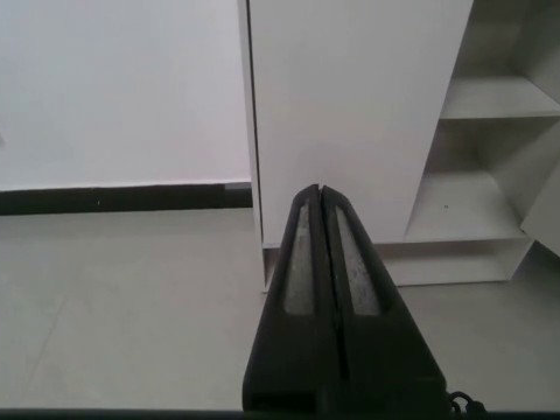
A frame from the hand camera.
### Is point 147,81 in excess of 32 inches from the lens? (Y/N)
N.

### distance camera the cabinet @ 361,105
The cabinet @ 361,105 appears at a camera distance of 16.5 inches.

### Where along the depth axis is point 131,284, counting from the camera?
By my estimate, point 131,284 is 25.5 inches from the camera.

